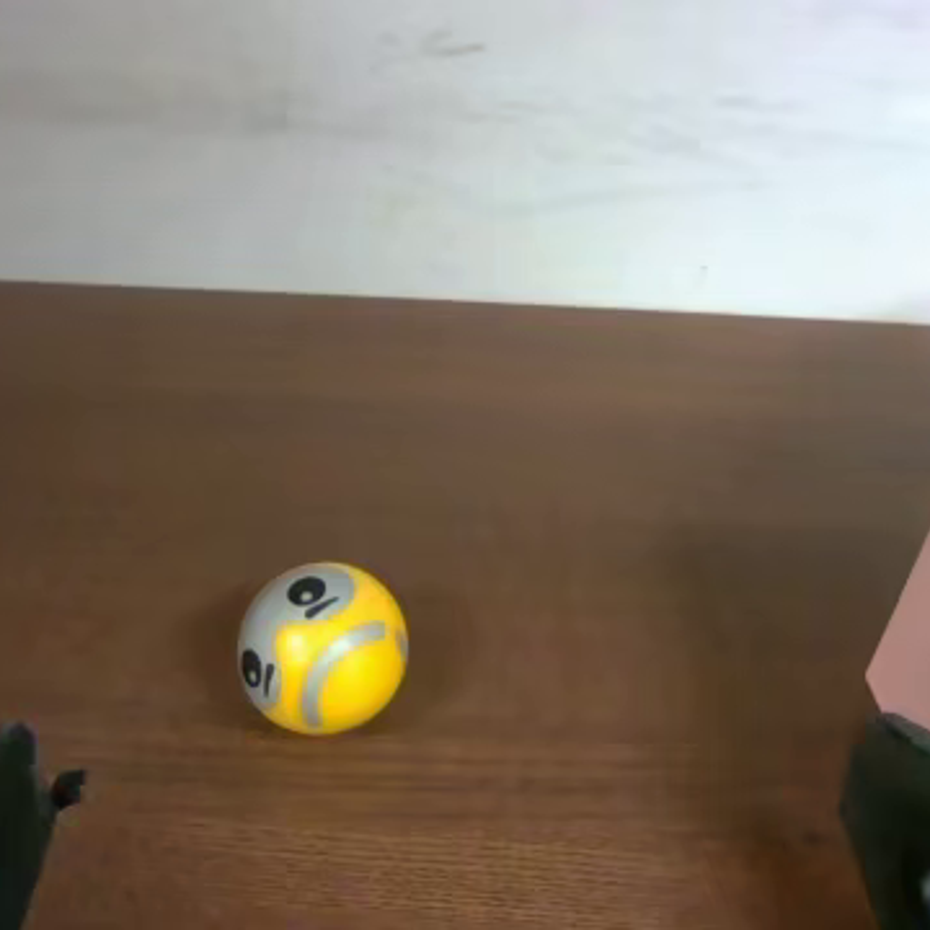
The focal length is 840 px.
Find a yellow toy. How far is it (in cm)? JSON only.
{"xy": [324, 631], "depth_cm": 27.4}
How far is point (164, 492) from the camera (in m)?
0.415
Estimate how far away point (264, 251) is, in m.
0.609
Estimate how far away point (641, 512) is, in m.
0.411
